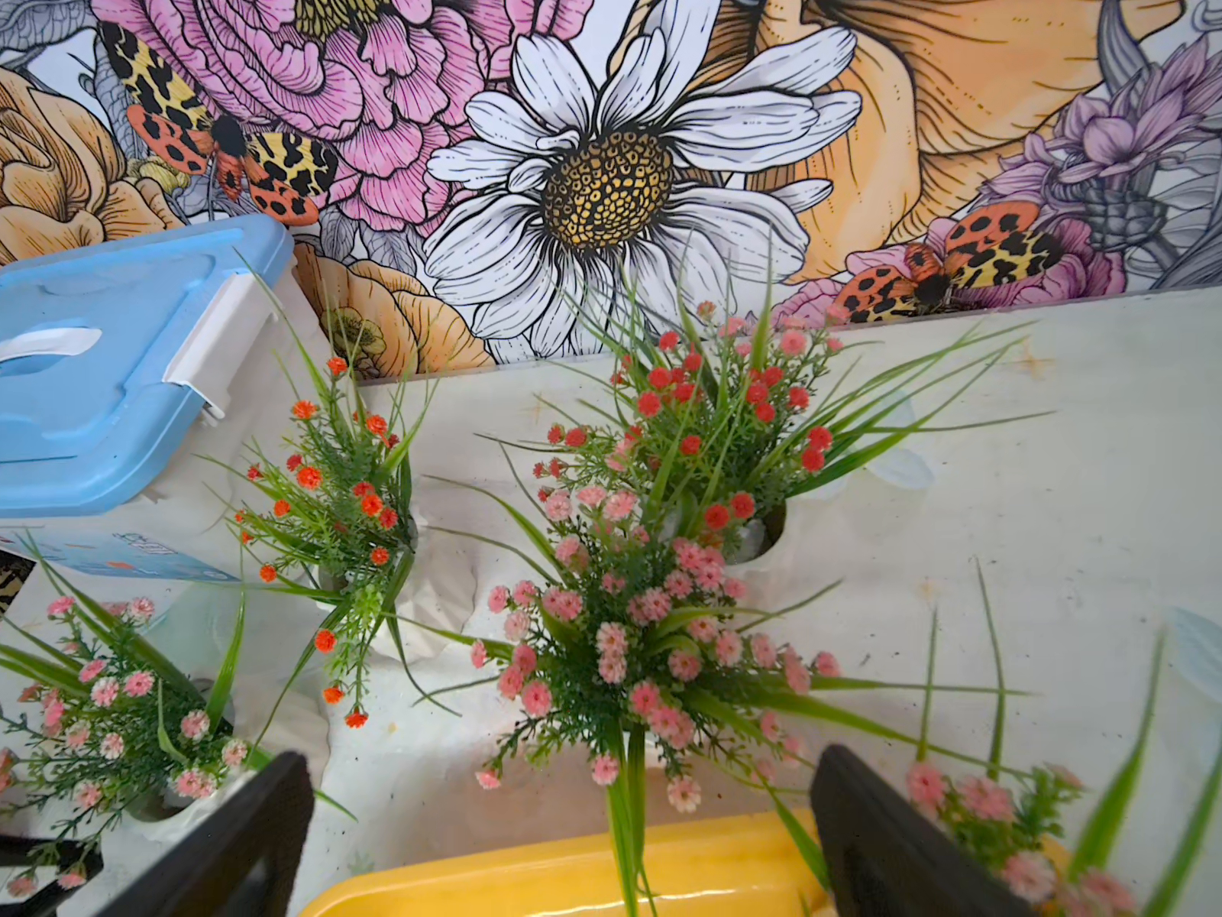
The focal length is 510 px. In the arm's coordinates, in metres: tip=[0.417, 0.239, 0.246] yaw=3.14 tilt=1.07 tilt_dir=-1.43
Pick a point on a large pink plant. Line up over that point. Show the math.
Large pink plant: pixel (367, 74)
Where the gripper would land: (632, 810)
Gap right in the image ≈ -0.134 m
Gap up in the image ≈ 0.385 m
Image right, in the arm's axes = (cos(yaw), sin(yaw)) = (cos(3.14), sin(3.14)) = (-1.000, 0.002)
Image up, in the arm's axes = (-sin(yaw), cos(yaw)) = (-0.002, -1.000)
Move = gap right * image right + gap up * image up = -0.134 * (-1.000, 0.002) + 0.385 * (-0.002, -1.000) = (0.133, -0.385) m
New position = tip + move = (0.417, 0.239) + (0.133, -0.385) = (0.550, -0.146) m
Distance to move = sqrt(0.133^2 + (-0.385)^2) = 0.407 m
Lined up already (within 0.02 m)? 0.407 >= 0.02, so no
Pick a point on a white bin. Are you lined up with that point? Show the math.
White bin: pixel (46, 425)
Where the gripper would land: (632, 810)
Gap right in the image ≈ -0.337 m
Gap up in the image ≈ 0.187 m
Image right, in the arm's axes = (cos(yaw), sin(yaw)) = (cos(3.14), sin(3.14)) = (-1.000, 0.002)
Image up, in the arm's axes = (-sin(yaw), cos(yaw)) = (-0.002, -1.000)
Move = gap right * image right + gap up * image up = -0.337 * (-1.000, 0.002) + 0.187 * (-0.002, -1.000) = (0.337, -0.188) m
New position = tip + move = (0.417, 0.239) + (0.337, -0.188) = (0.754, 0.051) m
Distance to move = sqrt(0.337^2 + (-0.188)^2) = 0.386 m
Lined up (within 0.02 m)? 0.386 >= 0.02, so no
